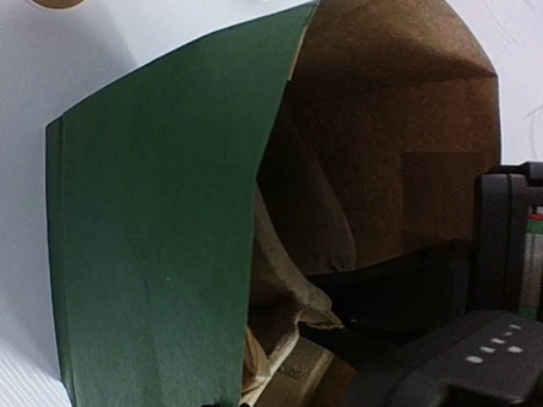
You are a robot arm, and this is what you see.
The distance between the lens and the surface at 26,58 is 26 centimetres.
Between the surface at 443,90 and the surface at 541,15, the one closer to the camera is the surface at 443,90.
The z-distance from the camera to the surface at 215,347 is 8 centimetres.
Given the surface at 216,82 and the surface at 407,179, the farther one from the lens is the surface at 407,179.
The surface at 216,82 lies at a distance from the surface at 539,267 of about 9 centimetres.
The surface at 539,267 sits 10 centimetres from the camera.
